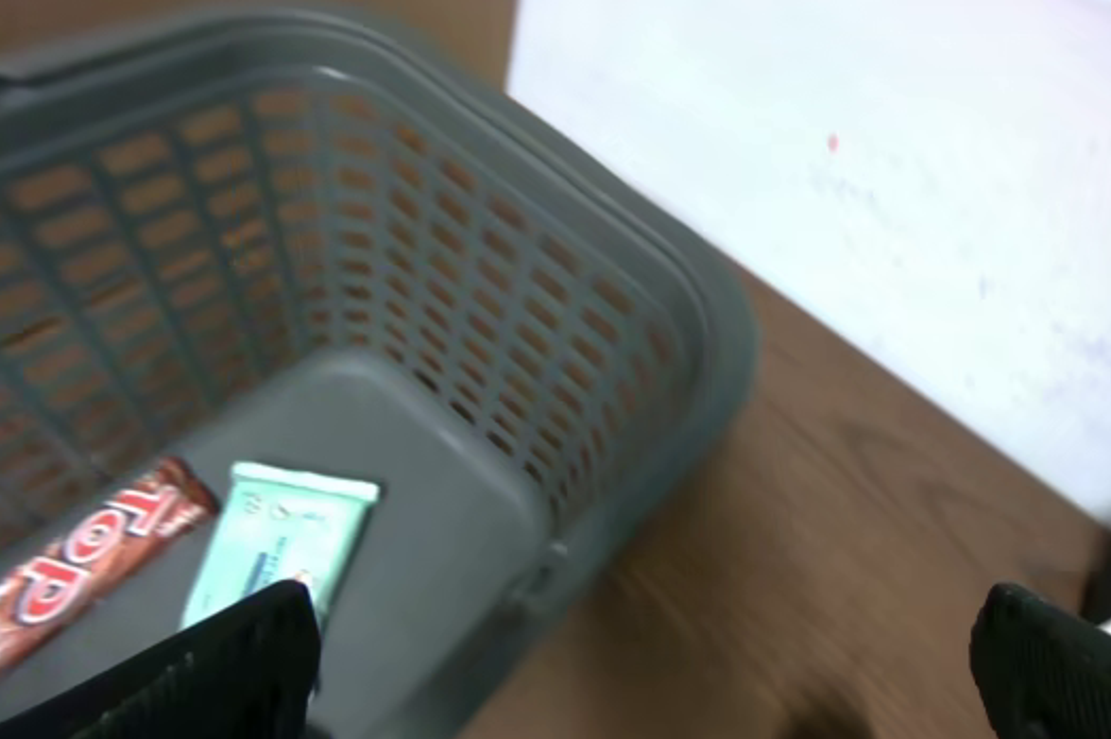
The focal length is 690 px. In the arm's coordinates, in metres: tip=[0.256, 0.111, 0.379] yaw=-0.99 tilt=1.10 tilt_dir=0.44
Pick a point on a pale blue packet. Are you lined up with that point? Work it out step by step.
Pale blue packet: pixel (292, 514)
Going straight down, the gripper lands: below the image
Offset right in the image ≈ -0.123 m
Offset up in the image ≈ 0.145 m
Image right, in the arm's axes = (cos(yaw), sin(yaw)) = (cos(-0.99), sin(-0.99)) = (0.549, -0.836)
Image up, in the arm's axes = (-sin(yaw), cos(yaw)) = (0.836, 0.549)
Move = offset right * image right + offset up * image up = -0.123 * (0.549, -0.836) + 0.145 * (0.836, 0.549) = (0.054, 0.182) m
Target = tip + move = (0.256, 0.111) + (0.054, 0.182) = (0.310, 0.293) m
Length of the move = sqrt(0.054^2 + 0.182^2) = 0.190 m
Lined up (within 0.02 m)? 0.190 >= 0.02, so no
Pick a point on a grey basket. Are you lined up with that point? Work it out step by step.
Grey basket: pixel (260, 196)
Going straight down, the gripper lands: below the image
Offset right in the image ≈ -0.162 m
Offset up in the image ≈ 0.273 m
Image right, in the arm's axes = (cos(yaw), sin(yaw)) = (cos(-0.99), sin(-0.99)) = (0.549, -0.836)
Image up, in the arm's axes = (-sin(yaw), cos(yaw)) = (0.836, 0.549)
Move = offset right * image right + offset up * image up = -0.162 * (0.549, -0.836) + 0.273 * (0.836, 0.549) = (0.139, 0.285) m
Target = tip + move = (0.256, 0.111) + (0.139, 0.285) = (0.395, 0.396) m
Length of the move = sqrt(0.139^2 + 0.285^2) = 0.317 m
Lined up (within 0.02 m)? 0.317 >= 0.02, so no
